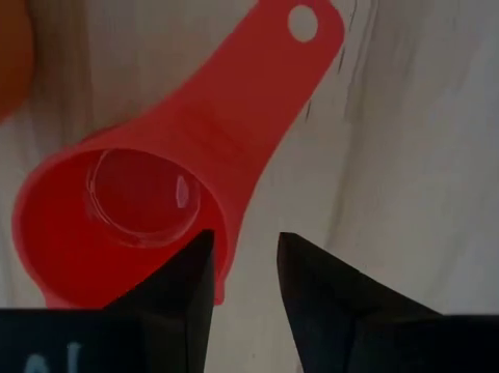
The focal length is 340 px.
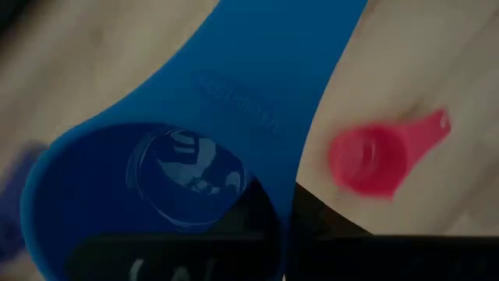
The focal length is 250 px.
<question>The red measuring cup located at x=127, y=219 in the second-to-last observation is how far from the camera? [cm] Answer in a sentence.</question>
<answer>The camera sees the red measuring cup located at x=127, y=219 in the second-to-last observation at a depth of 15.1 cm.</answer>
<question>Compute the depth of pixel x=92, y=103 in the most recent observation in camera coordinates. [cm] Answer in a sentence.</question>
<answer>Measured from the camera, pixel x=92, y=103 in the most recent observation is 27.4 cm away.</answer>
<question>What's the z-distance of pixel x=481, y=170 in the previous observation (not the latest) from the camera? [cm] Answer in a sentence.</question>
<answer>The range from the camera to pixel x=481, y=170 in the previous observation (not the latest) is 17.3 cm.</answer>
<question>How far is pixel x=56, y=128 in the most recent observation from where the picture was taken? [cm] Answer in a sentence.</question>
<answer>Relative to the camera, pixel x=56, y=128 in the most recent observation sits at a depth of 27.3 cm.</answer>
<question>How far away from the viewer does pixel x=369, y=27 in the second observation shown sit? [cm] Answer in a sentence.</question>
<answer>Pixel x=369, y=27 in the second observation shown sits 28.7 cm from the camera.</answer>
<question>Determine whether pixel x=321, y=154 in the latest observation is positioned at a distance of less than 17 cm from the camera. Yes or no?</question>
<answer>No.</answer>
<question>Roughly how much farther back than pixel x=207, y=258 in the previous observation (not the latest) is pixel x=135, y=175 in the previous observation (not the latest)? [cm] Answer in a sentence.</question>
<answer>Relative to pixel x=207, y=258 in the previous observation (not the latest), pixel x=135, y=175 in the previous observation (not the latest) is further back by 6.4 cm.</answer>
